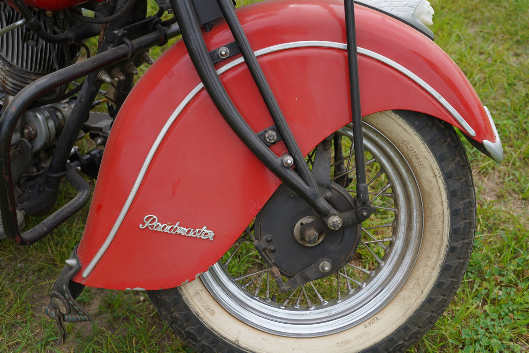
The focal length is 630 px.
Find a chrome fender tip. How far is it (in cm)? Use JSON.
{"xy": [494, 146], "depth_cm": 118.0}
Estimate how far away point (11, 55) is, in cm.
130.3
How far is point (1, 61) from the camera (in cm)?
130.4
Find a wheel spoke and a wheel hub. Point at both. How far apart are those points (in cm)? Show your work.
Wheel spoke: pixel (251, 274), depth: about 133.4 cm
Wheel hub: pixel (298, 242), depth: about 128.0 cm
Difference across the image: about 12.1 cm
Depth difference = 133.4 - 128.0 = 5.4 cm
Distance = sqrt(difference across the image^2 + depth difference^2) = sqrt(12.1^2 + 5.4^2) = 13.3 cm
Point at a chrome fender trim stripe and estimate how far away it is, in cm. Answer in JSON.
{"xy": [230, 66], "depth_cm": 113.8}
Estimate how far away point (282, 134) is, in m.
1.146
